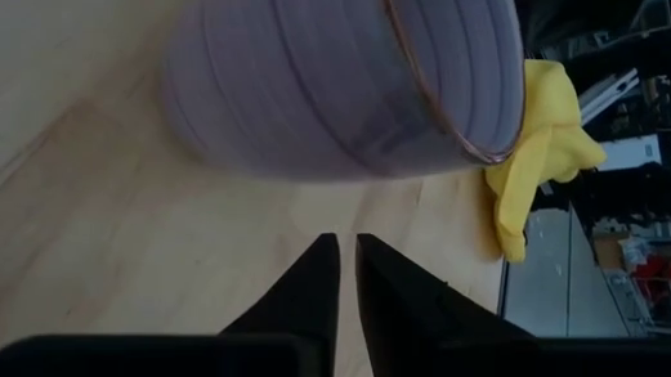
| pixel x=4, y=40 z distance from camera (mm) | 111 |
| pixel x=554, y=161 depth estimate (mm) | 378 |
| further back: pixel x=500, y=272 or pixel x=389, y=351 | pixel x=500, y=272 |
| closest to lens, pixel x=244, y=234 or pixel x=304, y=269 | pixel x=304, y=269 |
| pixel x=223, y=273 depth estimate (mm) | 159 |
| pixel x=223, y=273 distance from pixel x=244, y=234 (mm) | 18 |
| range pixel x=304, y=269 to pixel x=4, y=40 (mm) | 109 |
